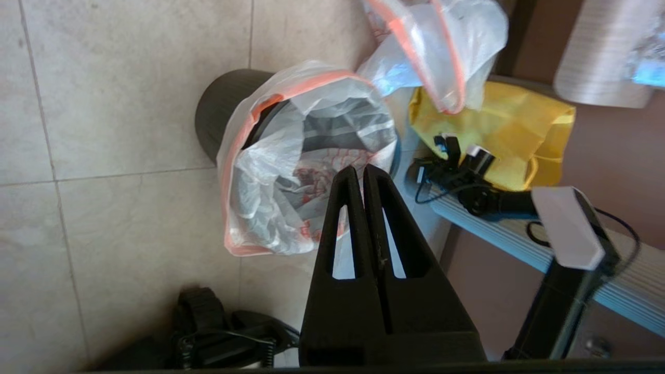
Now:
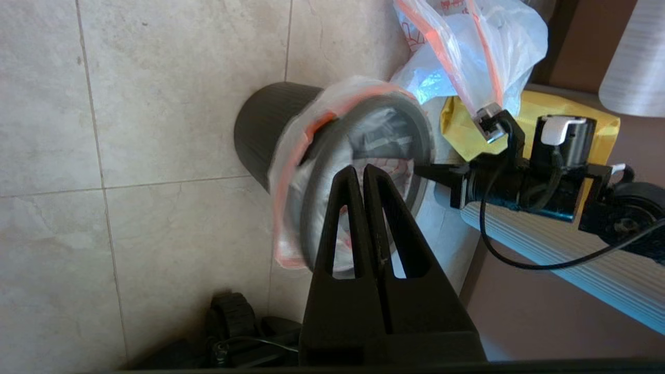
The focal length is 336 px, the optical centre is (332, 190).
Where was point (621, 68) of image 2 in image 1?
[574, 58]
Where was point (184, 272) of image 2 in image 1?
[148, 268]
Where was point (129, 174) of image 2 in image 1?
[84, 165]
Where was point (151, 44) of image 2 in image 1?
[103, 28]
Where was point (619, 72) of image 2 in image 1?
[572, 62]
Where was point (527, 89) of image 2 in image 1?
[490, 80]
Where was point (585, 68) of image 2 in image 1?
[545, 61]
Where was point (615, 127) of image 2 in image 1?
[570, 115]
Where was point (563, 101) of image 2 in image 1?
[523, 91]
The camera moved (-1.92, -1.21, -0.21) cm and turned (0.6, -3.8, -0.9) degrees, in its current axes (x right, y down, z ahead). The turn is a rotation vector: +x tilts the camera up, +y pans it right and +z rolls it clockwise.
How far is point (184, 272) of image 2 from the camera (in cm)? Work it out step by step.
Match in image 1: (148, 268)
Lens distortion: small
Without the rotation = (148, 268) rotated by (-0.6, 3.8, 0.9) degrees = (174, 266)
Shift in x = 174 - 184 = -10 px
Pixels from centre = 174 - 332 = -158 px
Depth = (focal length * move right - pixels from centre * move ahead) / shift = (336 * (-1.92) - (-158) * (-0.21)) / (-10) = (-645.12 - 33.18) / (-10) = -678.3 / (-10) = 67.8 cm
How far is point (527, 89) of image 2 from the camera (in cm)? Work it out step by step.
Match in image 1: (490, 80)
Lens distortion: small
Without the rotation = (490, 80) rotated by (-0.6, 3.8, 0.9) degrees = (519, 83)
Shift in x = 519 - 527 = -8 px, too small to triangulate
Estimated depth ≈ 74.8 cm
